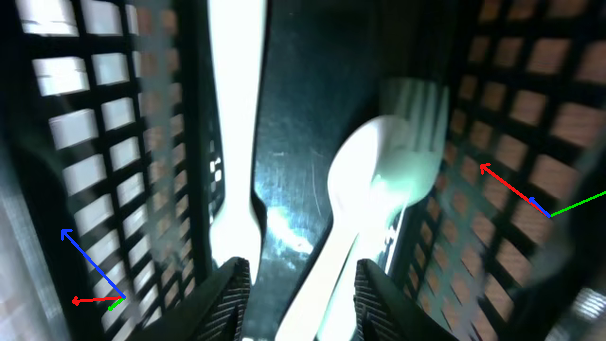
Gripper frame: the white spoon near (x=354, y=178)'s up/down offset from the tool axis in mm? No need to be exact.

Up 13 millimeters.

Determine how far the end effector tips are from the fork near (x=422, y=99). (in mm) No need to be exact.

82 millimeters.

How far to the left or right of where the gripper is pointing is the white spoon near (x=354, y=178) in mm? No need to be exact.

Right 23 millimeters.

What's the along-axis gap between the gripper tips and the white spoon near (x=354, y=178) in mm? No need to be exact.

47 millimeters.

